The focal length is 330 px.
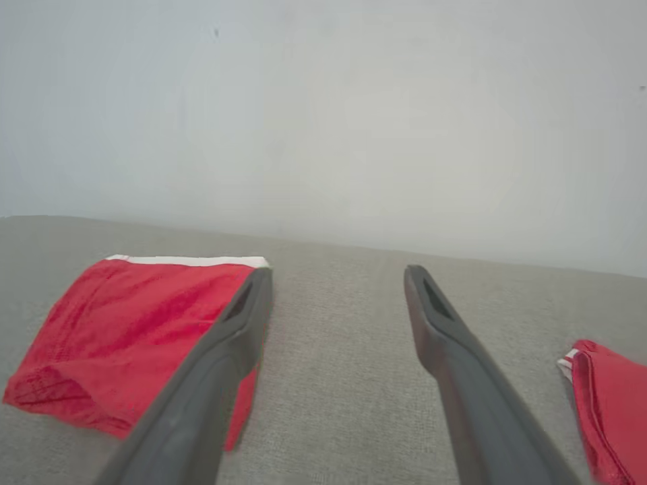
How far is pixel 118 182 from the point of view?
651 mm

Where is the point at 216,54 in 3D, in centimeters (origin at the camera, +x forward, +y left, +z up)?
(49.4, 14.8, 26.4)

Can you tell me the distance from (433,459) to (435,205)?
39.0cm

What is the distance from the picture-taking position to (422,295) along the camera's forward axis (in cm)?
9.2

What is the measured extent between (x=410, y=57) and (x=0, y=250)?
1.902 feet

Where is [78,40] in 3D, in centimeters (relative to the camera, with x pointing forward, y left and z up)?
(53.6, 36.9, 30.5)

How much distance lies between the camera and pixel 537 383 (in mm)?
238

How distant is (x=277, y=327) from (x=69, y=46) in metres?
0.568

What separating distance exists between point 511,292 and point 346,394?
8.66 inches

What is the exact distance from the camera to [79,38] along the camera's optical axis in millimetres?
534

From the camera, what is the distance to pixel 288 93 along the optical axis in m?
0.495

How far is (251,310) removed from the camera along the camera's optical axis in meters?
0.088

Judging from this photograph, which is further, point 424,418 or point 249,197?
point 249,197

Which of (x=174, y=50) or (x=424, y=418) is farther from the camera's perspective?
(x=174, y=50)

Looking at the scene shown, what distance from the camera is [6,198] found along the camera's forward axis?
74.8 centimetres

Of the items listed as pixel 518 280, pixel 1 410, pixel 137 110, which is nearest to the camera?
pixel 1 410

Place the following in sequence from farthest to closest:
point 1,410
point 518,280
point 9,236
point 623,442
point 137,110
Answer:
point 137,110 > point 9,236 > point 518,280 > point 1,410 > point 623,442

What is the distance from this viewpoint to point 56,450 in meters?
0.218

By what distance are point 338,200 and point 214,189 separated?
22.2 cm

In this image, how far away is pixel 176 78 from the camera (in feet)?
1.727

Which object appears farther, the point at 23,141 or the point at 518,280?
the point at 23,141

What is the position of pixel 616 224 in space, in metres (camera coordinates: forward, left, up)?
(0.452, -0.438, 0.029)

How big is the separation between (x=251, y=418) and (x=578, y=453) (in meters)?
0.226
